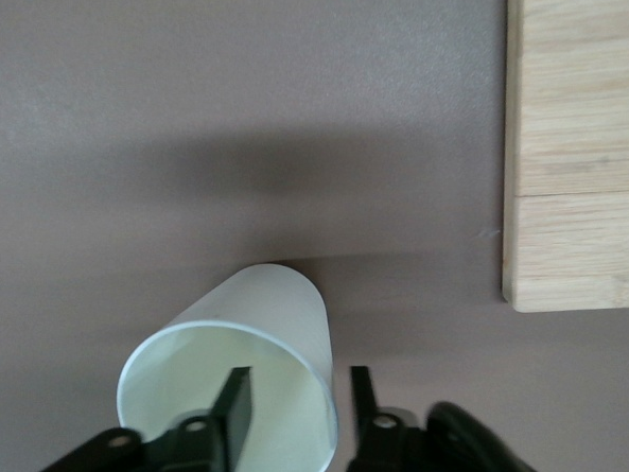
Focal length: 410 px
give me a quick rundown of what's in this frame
A white, open-topped cup or tube sits on a plain grey-brown surface, with black gripper fingers reaching in from the bottom edge. A light wooden board is partly visible at the upper right. Soft shadows fall across the middle of the surface.
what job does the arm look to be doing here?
Possibly grasping a white cup
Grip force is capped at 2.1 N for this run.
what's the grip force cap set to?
The grip force cap is 2.1 N.
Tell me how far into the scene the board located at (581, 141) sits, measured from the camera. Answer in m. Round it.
0.16 m.
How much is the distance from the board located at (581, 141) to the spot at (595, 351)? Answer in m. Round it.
0.11 m.
